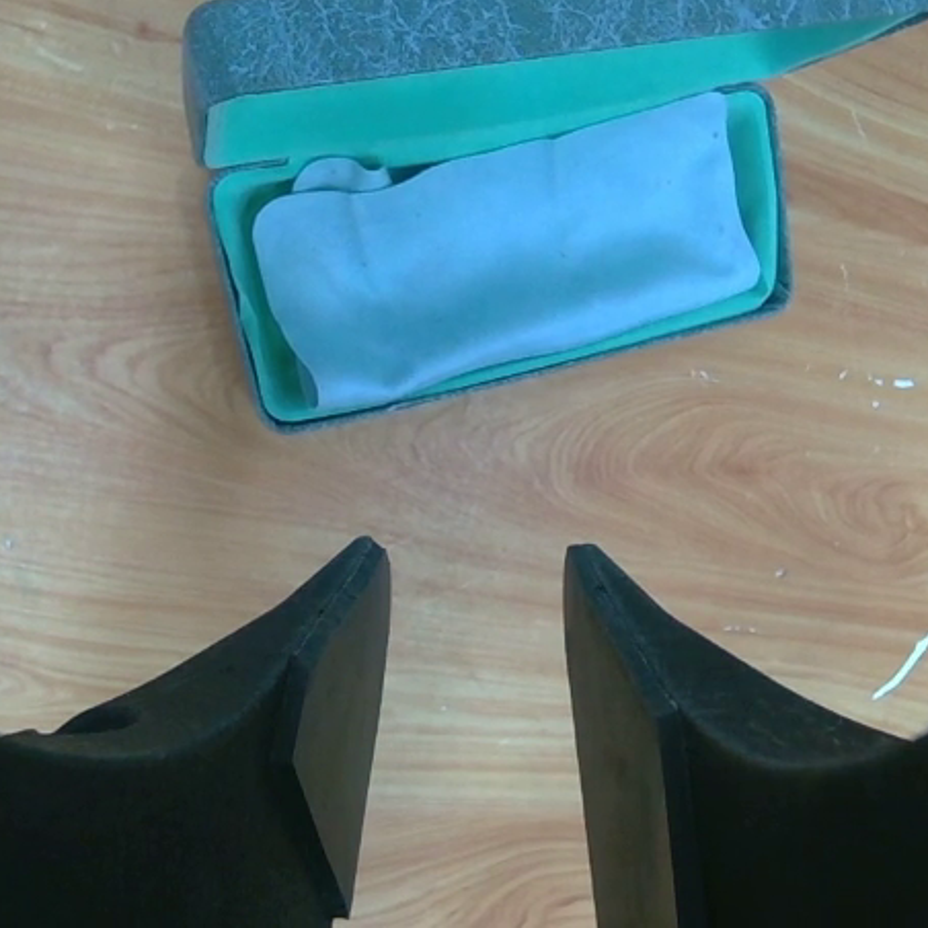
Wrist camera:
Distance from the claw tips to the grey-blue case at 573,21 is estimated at 98 millimeters.
